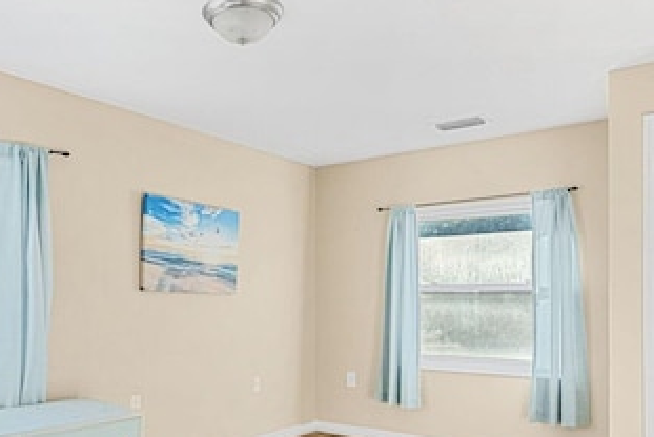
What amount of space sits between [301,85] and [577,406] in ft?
9.56

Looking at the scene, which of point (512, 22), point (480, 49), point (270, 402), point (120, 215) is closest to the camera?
point (512, 22)

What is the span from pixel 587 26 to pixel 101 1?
6.13ft

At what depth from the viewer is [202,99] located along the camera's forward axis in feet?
12.8

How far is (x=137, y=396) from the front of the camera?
379 cm

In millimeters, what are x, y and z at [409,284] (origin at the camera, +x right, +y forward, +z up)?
(658, 5203, -581)

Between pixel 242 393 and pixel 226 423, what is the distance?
30 centimetres

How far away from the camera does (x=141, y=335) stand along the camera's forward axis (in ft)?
12.8

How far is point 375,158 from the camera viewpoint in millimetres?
5620

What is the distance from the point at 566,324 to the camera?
14.8 feet

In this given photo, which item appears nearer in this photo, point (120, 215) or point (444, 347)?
point (120, 215)

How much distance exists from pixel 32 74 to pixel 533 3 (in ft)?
8.46

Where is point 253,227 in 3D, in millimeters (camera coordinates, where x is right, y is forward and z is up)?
(-633, 5052, -94)

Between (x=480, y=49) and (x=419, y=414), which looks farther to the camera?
(x=419, y=414)

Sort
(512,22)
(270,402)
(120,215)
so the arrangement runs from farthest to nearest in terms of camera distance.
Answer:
(270,402), (120,215), (512,22)

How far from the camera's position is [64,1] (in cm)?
258

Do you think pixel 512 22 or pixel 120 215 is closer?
pixel 512 22

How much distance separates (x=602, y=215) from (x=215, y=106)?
2765 millimetres

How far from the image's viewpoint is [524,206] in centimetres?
491

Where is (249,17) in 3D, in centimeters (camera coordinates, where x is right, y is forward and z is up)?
(-35, 267, 82)

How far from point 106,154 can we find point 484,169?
2.92 m

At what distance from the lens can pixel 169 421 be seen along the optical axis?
13.2 ft

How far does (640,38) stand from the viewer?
260 cm
